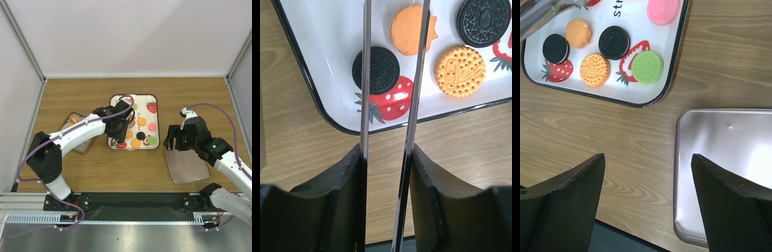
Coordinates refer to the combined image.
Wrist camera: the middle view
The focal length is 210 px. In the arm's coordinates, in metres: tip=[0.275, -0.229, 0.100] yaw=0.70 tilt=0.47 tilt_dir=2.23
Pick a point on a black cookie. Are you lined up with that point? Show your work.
Black cookie: pixel (381, 70)
Going straight down, the gripper lands at: (385, 107)
Gap right in the image ≈ -0.003 m
Gap up in the image ≈ 0.040 m
Image right, in the arm's axes = (cos(yaw), sin(yaw)) = (cos(0.70), sin(0.70)) = (0.765, 0.644)
Image up, in the arm's axes = (-sin(yaw), cos(yaw)) = (-0.644, 0.765)
Move = gap right * image right + gap up * image up = -0.003 * (0.765, 0.644) + 0.040 * (-0.644, 0.765) = (-0.028, 0.029) m
New position = tip + move = (0.275, -0.229) + (-0.028, 0.029) = (0.247, -0.200) m
Distance to move = sqrt((-0.028)^2 + 0.029^2) = 0.040 m
Lined up (within 0.02 m)? 0.040 >= 0.02, so no
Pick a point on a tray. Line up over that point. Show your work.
Tray: pixel (321, 108)
Going straight down, the gripper lands at: (385, 107)
Gap right in the image ≈ -0.064 m
Gap up in the image ≈ 0.004 m
Image right, in the arm's axes = (cos(yaw), sin(yaw)) = (cos(0.70), sin(0.70)) = (0.765, 0.644)
Image up, in the arm's axes = (-sin(yaw), cos(yaw)) = (-0.644, 0.765)
Move = gap right * image right + gap up * image up = -0.064 * (0.765, 0.644) + 0.004 * (-0.644, 0.765) = (-0.052, -0.038) m
New position = tip + move = (0.275, -0.229) + (-0.052, -0.038) = (0.223, -0.267) m
Distance to move = sqrt((-0.052)^2 + (-0.038)^2) = 0.064 m
Already lined up (within 0.02 m)? 0.064 >= 0.02, so no
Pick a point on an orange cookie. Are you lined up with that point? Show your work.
Orange cookie: pixel (410, 37)
Going straight down, the gripper lands at: (385, 107)
Gap right in the image ≈ 0.022 m
Gap up in the image ≈ 0.070 m
Image right, in the arm's axes = (cos(yaw), sin(yaw)) = (cos(0.70), sin(0.70)) = (0.765, 0.644)
Image up, in the arm's axes = (-sin(yaw), cos(yaw)) = (-0.644, 0.765)
Move = gap right * image right + gap up * image up = 0.022 * (0.765, 0.644) + 0.070 * (-0.644, 0.765) = (-0.028, 0.068) m
New position = tip + move = (0.275, -0.229) + (-0.028, 0.068) = (0.247, -0.161) m
Distance to move = sqrt((-0.028)^2 + 0.068^2) = 0.074 m
Lined up (within 0.02 m)? 0.074 >= 0.02, so no
